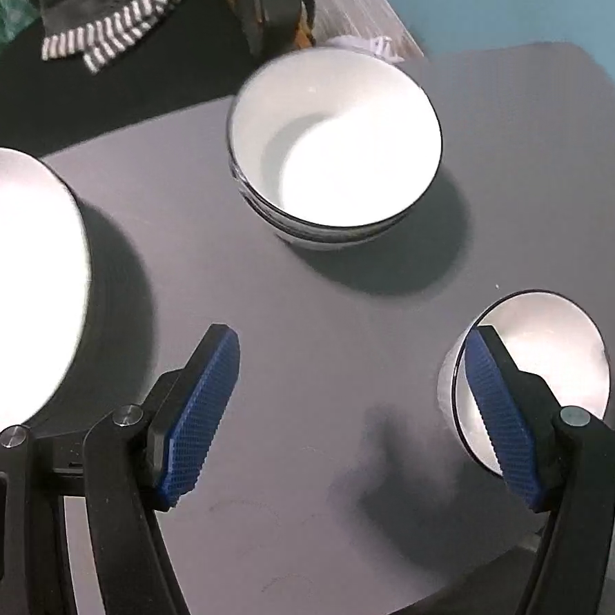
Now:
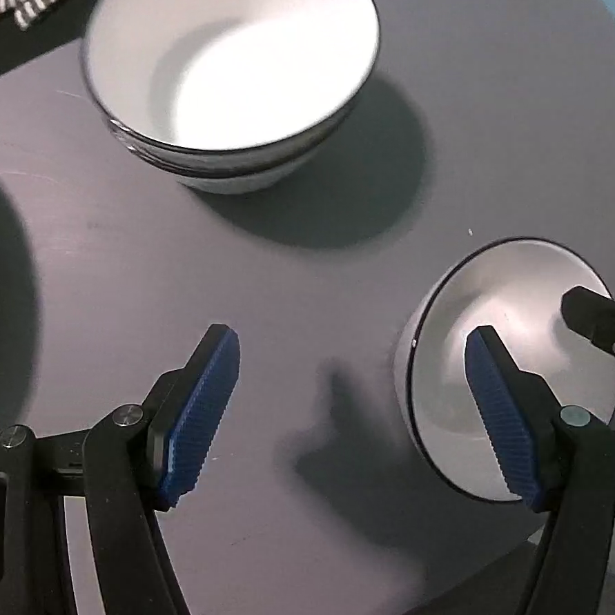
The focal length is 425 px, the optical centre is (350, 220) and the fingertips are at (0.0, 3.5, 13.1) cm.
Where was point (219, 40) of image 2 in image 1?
[313, 128]
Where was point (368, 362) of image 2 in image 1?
[420, 391]
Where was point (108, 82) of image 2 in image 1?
[241, 152]
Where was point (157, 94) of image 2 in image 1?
[268, 170]
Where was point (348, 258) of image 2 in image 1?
[406, 304]
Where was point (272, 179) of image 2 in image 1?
[355, 244]
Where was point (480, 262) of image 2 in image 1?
[504, 308]
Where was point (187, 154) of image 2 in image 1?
[291, 220]
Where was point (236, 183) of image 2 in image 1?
[326, 245]
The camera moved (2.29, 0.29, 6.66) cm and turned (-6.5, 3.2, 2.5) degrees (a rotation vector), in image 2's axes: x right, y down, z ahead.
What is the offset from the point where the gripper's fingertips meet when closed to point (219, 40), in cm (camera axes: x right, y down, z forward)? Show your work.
Same point in image 1: (313, 128)
Lens distortion: too large to triangulate
Depth by eye ≈ 19.2 cm
Right of the camera ≈ -6.6 cm
Down from the camera ≈ -9.0 cm
From the fingertips = (right, down, depth) - fingertips = (-6.6, -9.0, 19.2) - (0.0, 3.5, 13.1) = (-6.6, -12.5, 6.1) cm
Between the fingers? no
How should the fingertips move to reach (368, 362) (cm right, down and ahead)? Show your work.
Same point in image 1: (420, 391)
Lens distortion: too large to triangulate
Depth by eye ≈ 19.2 cm
Right of the camera ≈ 0.9 cm
Down from the camera ≈ 6.7 cm
From the fingertips = (right, down, depth) - fingertips = (0.9, 6.7, 19.2) - (0.0, 3.5, 13.1) = (0.9, 3.2, 6.1) cm
Between the fingers? no
